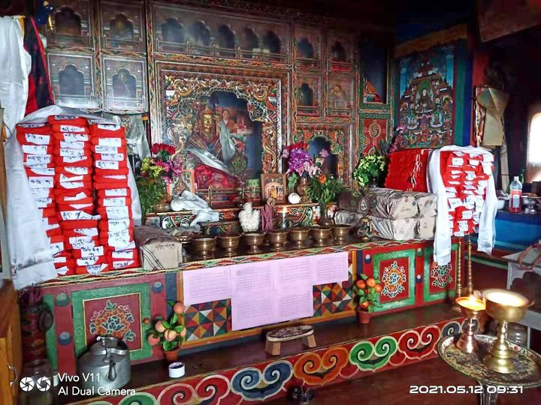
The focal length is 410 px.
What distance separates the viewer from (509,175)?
569 cm

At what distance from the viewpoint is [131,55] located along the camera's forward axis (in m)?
4.77

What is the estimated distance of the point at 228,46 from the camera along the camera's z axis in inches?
206

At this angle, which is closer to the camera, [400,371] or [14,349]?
[14,349]

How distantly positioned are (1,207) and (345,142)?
462 centimetres

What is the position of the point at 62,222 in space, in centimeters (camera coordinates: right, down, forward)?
(-162, 15, 318)

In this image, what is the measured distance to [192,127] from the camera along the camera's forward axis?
5188mm

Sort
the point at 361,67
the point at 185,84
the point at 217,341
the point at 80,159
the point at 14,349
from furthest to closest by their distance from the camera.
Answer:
the point at 361,67 > the point at 185,84 > the point at 217,341 > the point at 80,159 > the point at 14,349

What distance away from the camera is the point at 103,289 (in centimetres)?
344

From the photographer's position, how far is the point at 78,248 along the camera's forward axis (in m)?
3.26

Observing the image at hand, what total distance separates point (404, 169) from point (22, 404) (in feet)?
15.0

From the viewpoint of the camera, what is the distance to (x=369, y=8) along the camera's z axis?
5.93 metres

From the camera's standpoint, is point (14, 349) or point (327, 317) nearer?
point (14, 349)

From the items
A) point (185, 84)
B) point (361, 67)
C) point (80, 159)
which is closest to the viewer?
point (80, 159)

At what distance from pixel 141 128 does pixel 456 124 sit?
13.0ft

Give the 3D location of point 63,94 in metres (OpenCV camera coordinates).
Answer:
(-2.30, -1.21, 4.54)

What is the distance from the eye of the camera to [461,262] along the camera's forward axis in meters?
5.05

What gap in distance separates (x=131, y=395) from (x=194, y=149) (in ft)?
9.80

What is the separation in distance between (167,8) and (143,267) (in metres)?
3.22

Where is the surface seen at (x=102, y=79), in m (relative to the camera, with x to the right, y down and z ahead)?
(-1.92, -1.41, 4.67)

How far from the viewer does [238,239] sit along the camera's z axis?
4152 millimetres

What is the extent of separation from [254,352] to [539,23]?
4.18m
